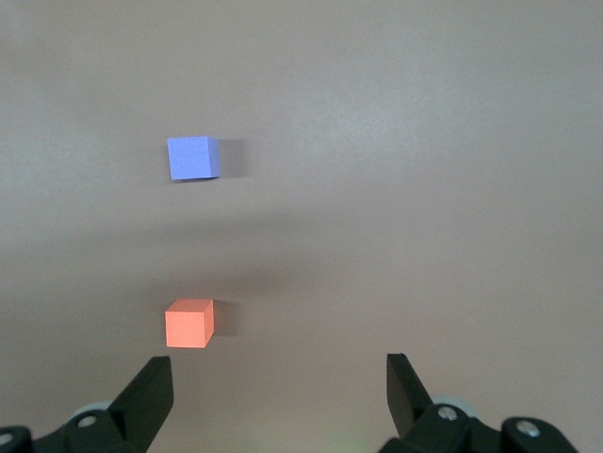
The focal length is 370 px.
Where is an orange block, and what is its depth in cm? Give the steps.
Position in the image: (189, 316)
Opposite edges: (166, 323), (213, 323)
Span in pixels = 213 - 166 = 47 px
Real span ≈ 7.4 cm
Distance from the camera = focal length * real span / span in pixels = 370 * 7.4 / 47 = 58.3 cm
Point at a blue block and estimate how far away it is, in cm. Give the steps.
Position in the image: (193, 155)
Opposite edges: (169, 159), (218, 156)
Span in pixels = sqrt((218 - 169)^2 + (159 - 156)^2) = 49 px
Real span ≈ 7.3 cm
Distance from the camera = focal length * real span / span in pixels = 370 * 7.3 / 49 = 55.1 cm
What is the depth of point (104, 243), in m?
0.612
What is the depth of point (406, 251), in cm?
60.7
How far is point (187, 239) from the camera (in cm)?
60.9
